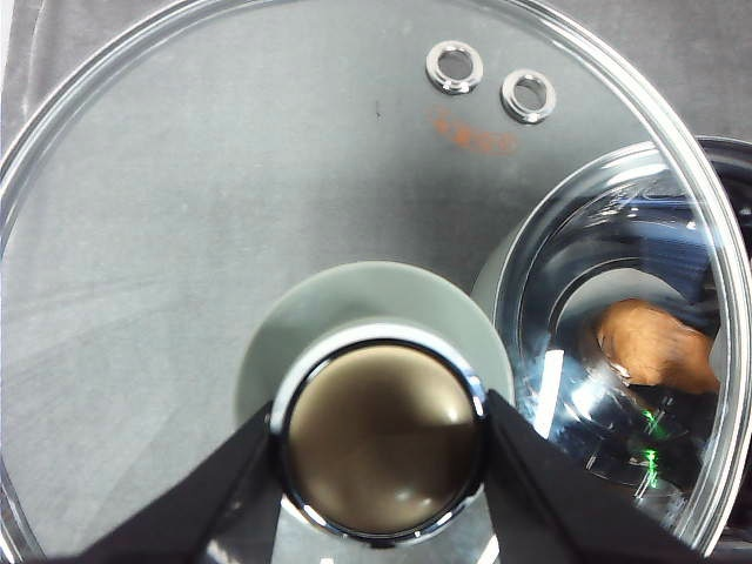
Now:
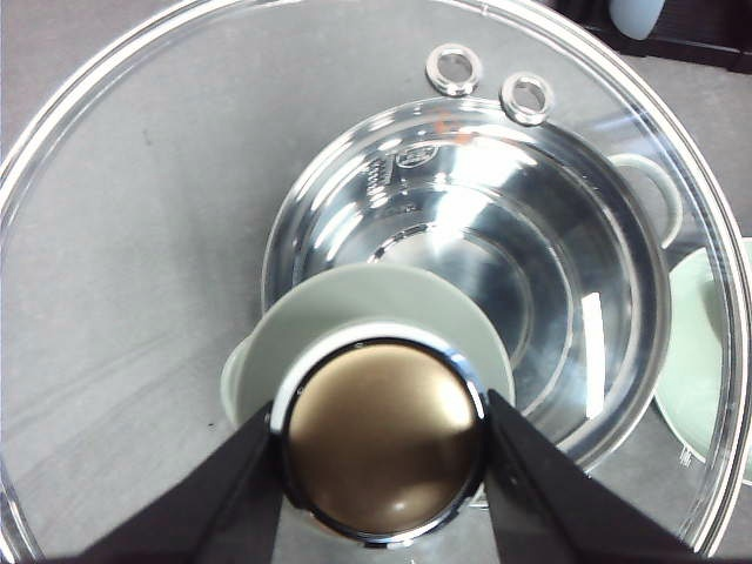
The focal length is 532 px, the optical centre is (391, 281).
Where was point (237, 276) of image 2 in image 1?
[432, 260]
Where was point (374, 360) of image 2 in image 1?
moved
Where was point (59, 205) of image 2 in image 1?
[289, 153]
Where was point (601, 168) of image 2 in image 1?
out of view
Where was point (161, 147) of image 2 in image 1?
[391, 121]
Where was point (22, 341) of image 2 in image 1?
[230, 267]
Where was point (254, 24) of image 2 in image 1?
[505, 21]
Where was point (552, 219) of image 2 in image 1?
out of view
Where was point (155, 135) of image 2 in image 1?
[388, 109]
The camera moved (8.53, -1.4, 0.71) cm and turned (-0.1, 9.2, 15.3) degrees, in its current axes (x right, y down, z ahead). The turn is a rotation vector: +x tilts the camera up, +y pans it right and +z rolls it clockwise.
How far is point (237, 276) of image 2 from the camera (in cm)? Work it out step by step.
In image 1: (432, 260)
Lens distortion: small
Without the rotation = (432, 260) rotated by (0.1, -9.2, -15.3) degrees = (340, 260)
Disparity in x = 340 - 237 = 103 px
Pixels from centre = 340 - 391 = -51 px
Depth = (focal length * move right - pixels from centre * move ahead) / disparity = (532 * 8.53 - (-51) * 0.71) / 103 = (4537.96 - (-36.21)) / 103 = 4574.17 / 103 = 44.4 cm
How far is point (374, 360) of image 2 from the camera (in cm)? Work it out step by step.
In image 1: it moved, so can't triangulate
Estimated depth: about 10.4 cm
